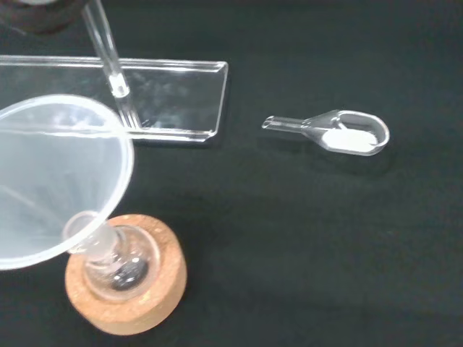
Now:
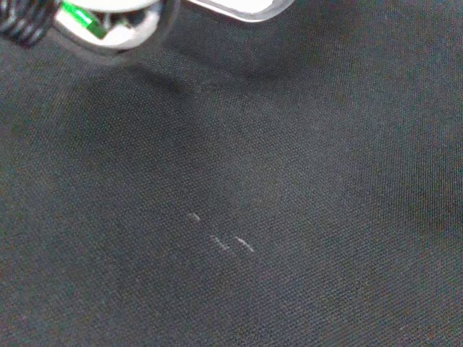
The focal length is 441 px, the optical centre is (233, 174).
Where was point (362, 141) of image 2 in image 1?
[427, 189]
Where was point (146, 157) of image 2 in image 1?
[350, 208]
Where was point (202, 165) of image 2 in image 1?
[370, 208]
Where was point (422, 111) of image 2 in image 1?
[449, 173]
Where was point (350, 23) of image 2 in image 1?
[410, 143]
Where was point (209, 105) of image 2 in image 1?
[365, 187]
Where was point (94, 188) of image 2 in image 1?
[337, 221]
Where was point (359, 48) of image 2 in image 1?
[417, 153]
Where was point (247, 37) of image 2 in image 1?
[371, 158]
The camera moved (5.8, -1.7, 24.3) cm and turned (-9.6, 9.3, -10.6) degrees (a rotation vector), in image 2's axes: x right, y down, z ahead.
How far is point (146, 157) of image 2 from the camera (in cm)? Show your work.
In image 1: (350, 208)
Lens distortion: small
Without the rotation = (350, 208) rotated by (9.6, -9.3, 10.6) degrees = (275, 148)
Shift in x = 275 - 146 = 129 px
Pixels from centre = 275 - 233 = 42 px
Depth = (focal length × move right - pixels from centre × move ahead) / shift = (441 × 5.8 - 42 × 24.3) / 129 = (2557.8 - 1020.6) / 129 = 1537.2 / 129 = 11.9 cm
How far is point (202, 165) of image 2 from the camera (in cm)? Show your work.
In image 1: (370, 208)
Lens distortion: small
Without the rotation = (370, 208) rotated by (9.6, -9.3, 10.6) degrees = (293, 152)
Shift in x = 293 - 202 = 91 px
Pixels from centre = 293 - 233 = 60 px
Depth = (focal length × move right - pixels from centre × move ahead) / shift = (441 × 5.8 - 60 × 24.3) / 91 = (2557.8 - 1458) / 91 = 1099.8 / 91 = 12.1 cm
